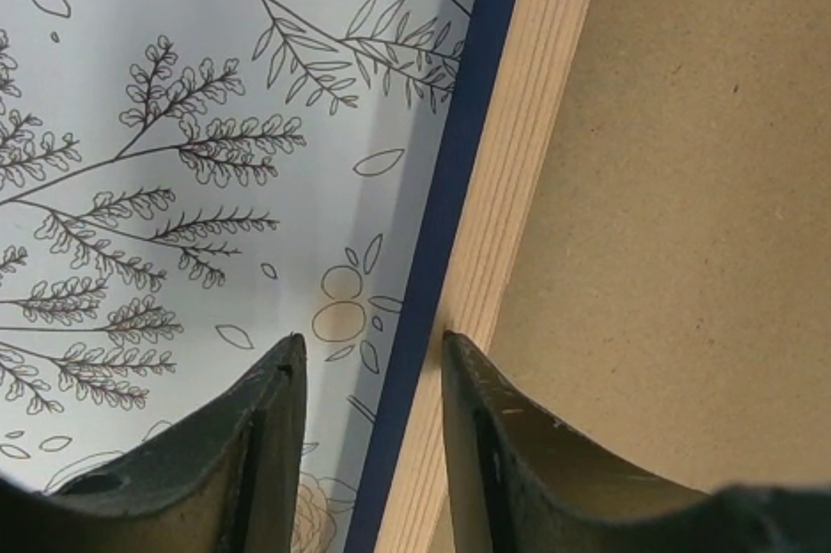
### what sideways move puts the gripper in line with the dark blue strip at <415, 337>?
Right: 1 centimeter

